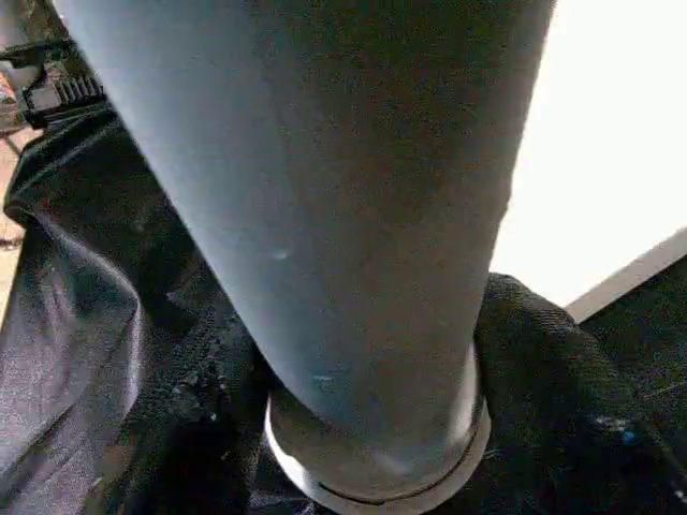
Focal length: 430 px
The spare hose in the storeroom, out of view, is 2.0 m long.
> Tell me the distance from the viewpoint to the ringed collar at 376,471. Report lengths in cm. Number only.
8.6
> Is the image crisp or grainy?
Grainy and a bit soft
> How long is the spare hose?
2.0 m
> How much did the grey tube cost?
I can't tell its price from a photo.
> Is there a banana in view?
No, no banana
